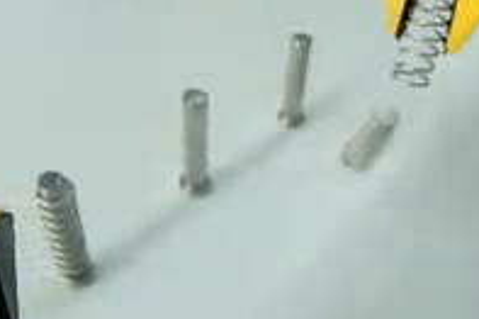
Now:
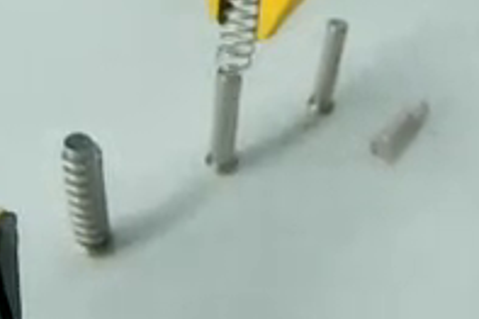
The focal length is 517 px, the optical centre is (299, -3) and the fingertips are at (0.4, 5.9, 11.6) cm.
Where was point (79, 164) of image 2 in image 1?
[53, 202]
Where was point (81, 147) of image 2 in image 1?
[54, 186]
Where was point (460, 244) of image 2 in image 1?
[438, 250]
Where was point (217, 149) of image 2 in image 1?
[189, 171]
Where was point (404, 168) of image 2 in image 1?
[377, 176]
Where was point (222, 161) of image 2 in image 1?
[195, 183]
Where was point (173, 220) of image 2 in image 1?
[150, 245]
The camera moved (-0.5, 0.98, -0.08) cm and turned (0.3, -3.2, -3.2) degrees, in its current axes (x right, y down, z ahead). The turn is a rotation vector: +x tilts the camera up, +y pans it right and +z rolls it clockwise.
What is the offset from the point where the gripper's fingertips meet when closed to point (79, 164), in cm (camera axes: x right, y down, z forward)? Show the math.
In image 1: (53, 202)
Lens distortion: too large to triangulate
Depth: about 16.3 cm
Right of the camera: about -7.8 cm
Down from the camera: about 5.9 cm
Offset = (right, down, depth) - fingertips = (-7.8, 5.9, 16.3) - (0.4, 5.9, 11.6) = (-8.2, 0.0, 4.7) cm
Is that point where the fingertips would close? no
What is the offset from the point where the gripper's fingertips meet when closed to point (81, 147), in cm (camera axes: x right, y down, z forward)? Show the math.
In image 1: (54, 186)
Lens distortion: too large to triangulate
Depth: about 16.4 cm
Right of the camera: about -7.6 cm
Down from the camera: about 5.2 cm
Offset = (right, down, depth) - fingertips = (-7.6, 5.2, 16.4) - (0.4, 5.9, 11.6) = (-8.0, -0.7, 4.8) cm
Is that point where the fingertips would close? no
